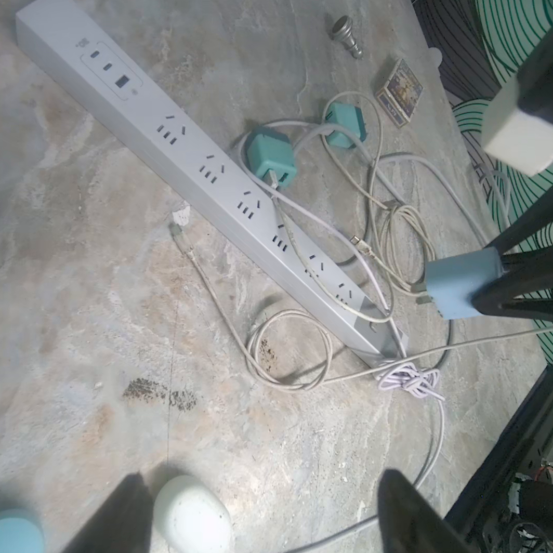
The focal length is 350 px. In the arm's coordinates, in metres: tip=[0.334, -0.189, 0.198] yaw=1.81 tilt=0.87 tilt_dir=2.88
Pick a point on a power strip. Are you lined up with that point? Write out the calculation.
Power strip: at (62, 39)
Spot straight below the gripper: (129, 423)
Gap right in the picture ≈ -0.078 m
Gap up in the picture ≈ 0.258 m
Picture right, in the arm's axes = (cos(yaw), sin(yaw)) = (cos(1.81), sin(1.81)) = (-0.237, 0.972)
Picture up, in the arm's axes = (-sin(yaw), cos(yaw)) = (-0.972, -0.237)
Move = gap right · picture right + gap up · picture up = -0.078 · (-0.237, 0.972) + 0.258 · (-0.972, -0.237) = (-0.232, -0.137) m
Target = tip + move = (0.334, -0.189) + (-0.232, -0.137) = (0.102, -0.326) m
Length of the move = √((-0.232)² + (-0.137)²) = 0.269 m
Lined up (within 0.02 m)? 0.269 ≥ 0.02, so no
